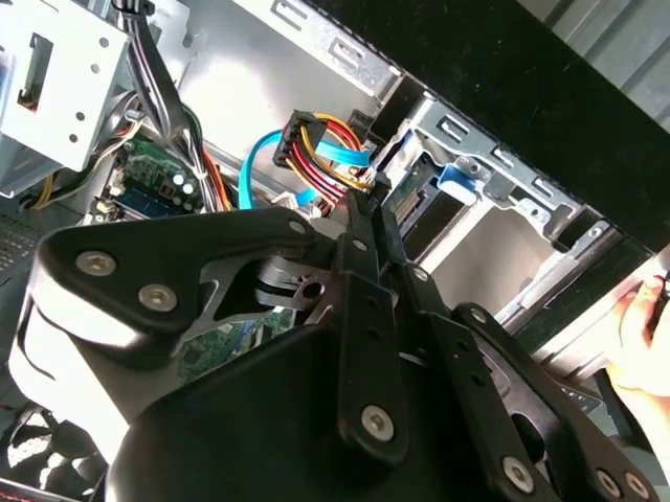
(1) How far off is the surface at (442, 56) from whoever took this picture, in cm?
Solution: Maybe 13.5 cm.
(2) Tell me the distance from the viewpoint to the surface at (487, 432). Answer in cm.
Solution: It's roughly 7.1 cm from the lens.
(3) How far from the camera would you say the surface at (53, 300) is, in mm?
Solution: I'd say 67 mm.
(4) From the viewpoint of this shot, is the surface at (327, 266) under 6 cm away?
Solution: No.
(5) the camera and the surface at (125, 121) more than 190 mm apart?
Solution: Yes.
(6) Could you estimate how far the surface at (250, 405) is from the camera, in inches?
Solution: About 2.6 in.
